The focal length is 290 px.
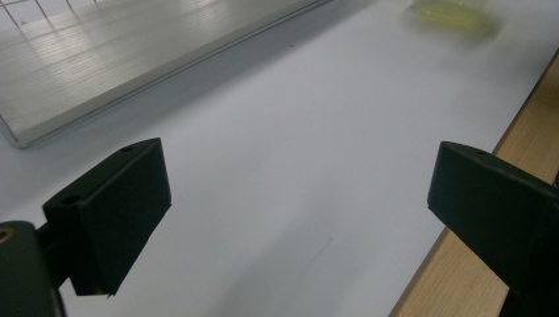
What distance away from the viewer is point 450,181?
8.0 centimetres

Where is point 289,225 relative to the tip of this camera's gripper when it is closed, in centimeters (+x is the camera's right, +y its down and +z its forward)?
(-0.4, 3.7, 5.8)

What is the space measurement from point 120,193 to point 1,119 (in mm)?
201

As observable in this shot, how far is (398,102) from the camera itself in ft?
0.800

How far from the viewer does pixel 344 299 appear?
14.5 centimetres

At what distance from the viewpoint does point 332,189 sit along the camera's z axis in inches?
7.34

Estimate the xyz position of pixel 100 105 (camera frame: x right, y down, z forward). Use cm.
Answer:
(-13.7, -4.1, 21.7)

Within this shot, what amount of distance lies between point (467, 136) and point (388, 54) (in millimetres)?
117

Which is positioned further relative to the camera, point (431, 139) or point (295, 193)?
point (431, 139)

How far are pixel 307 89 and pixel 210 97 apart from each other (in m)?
0.084

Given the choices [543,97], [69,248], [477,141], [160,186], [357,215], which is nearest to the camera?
[69,248]

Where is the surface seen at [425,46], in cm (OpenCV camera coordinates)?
(15.5, -11.9, 30.3)

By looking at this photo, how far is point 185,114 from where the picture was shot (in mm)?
225

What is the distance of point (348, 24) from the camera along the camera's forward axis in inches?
12.89

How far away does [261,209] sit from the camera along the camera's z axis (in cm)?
17.5

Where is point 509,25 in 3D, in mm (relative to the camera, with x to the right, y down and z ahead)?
(272, -157, 336)

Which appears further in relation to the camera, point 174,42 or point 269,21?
point 269,21

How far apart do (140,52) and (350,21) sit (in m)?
0.229

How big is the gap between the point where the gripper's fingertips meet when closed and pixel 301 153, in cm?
9.3

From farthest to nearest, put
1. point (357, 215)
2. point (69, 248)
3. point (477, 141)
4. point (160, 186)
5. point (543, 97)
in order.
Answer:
point (543, 97)
point (477, 141)
point (357, 215)
point (160, 186)
point (69, 248)

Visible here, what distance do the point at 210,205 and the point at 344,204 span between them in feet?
0.274

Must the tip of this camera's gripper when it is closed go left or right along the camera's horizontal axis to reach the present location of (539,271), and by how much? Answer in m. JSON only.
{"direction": "right", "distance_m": 0.043}

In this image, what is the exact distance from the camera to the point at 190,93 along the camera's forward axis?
24.1 centimetres

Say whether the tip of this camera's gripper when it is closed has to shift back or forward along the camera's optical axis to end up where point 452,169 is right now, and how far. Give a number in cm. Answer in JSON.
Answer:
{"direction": "back", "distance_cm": 3.3}

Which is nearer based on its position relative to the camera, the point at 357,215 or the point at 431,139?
the point at 357,215

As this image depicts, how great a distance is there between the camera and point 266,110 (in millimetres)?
232

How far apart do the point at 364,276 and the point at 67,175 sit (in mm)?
194
